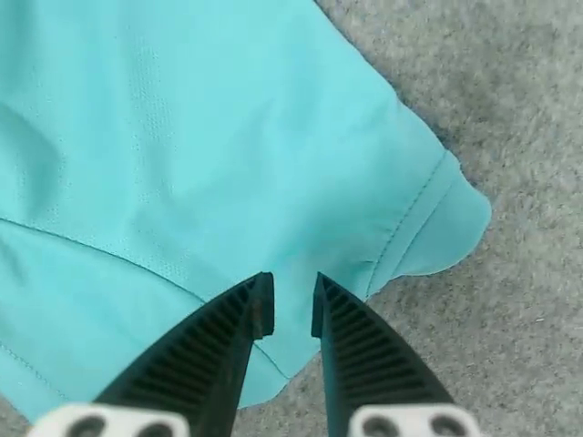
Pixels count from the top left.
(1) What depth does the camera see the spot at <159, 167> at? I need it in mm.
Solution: About 170 millimetres.
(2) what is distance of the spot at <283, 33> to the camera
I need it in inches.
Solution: About 6.7 inches.
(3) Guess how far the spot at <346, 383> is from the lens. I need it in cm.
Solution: About 8.8 centimetres.
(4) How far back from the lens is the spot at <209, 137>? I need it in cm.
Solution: About 17.2 centimetres.
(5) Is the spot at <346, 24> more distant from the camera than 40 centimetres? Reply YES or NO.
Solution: NO.
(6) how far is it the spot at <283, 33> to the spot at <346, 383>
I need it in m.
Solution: About 0.141 metres.
